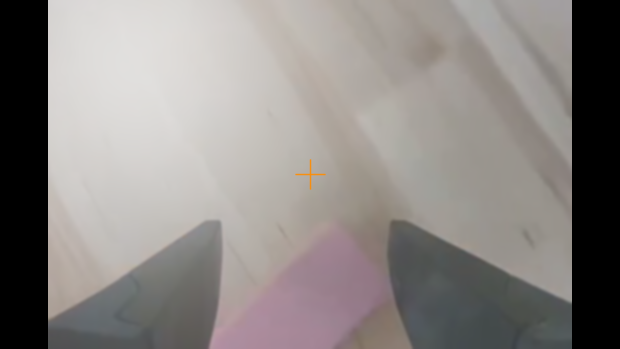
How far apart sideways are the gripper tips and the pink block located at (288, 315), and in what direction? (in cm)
0.5 cm left
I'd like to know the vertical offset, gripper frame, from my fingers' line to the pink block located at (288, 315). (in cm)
2.8 cm down
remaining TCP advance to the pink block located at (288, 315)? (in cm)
0.6 cm
